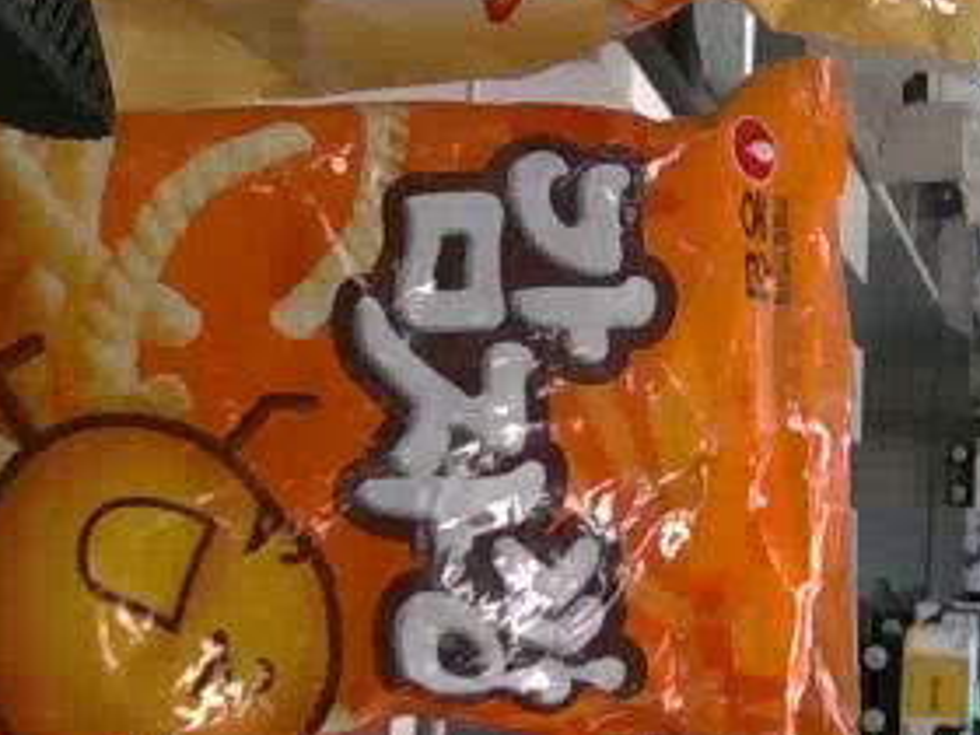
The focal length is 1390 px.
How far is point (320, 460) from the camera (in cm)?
28.3
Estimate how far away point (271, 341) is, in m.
0.282
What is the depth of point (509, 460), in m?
0.289
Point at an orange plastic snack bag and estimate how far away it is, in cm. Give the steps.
Location: (264, 425)
Edge pixels: (332, 724), (334, 105)
Size in the image = sqrt((334 - 332)^2 + (724 - 105)^2) = 619 px
Real size ≈ 13.1 cm
Depth = focal length * real size / size in the image = 1390 * 13.1 / 619 = 29.4 cm
